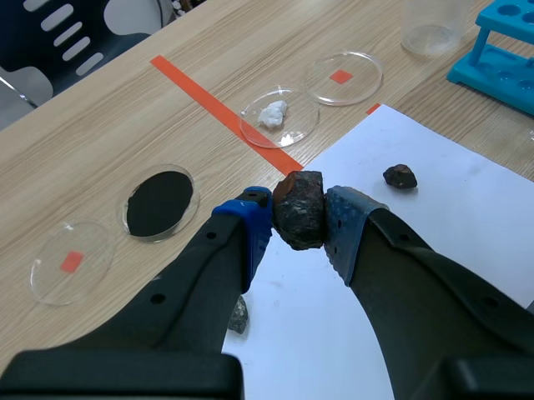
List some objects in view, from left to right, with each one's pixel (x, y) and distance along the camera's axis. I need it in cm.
- dark blue chair: [23, 42], 80.3 cm
- clear petri dish: [73, 262], 33.0 cm
- clear petri dish: [159, 202], 34.3 cm
- black powder: [162, 200], 34.3 cm
- white cotton ball: [270, 117], 36.5 cm
- white cotton ball: [282, 106], 37.5 cm
- clear petri dish: [302, 117], 37.3 cm
- white paper sheet: [307, 336], 25.2 cm
- clear petri dish: [347, 77], 39.2 cm
- clear plastic cup: [429, 27], 36.1 cm
- blue test tube rack: [499, 73], 33.1 cm

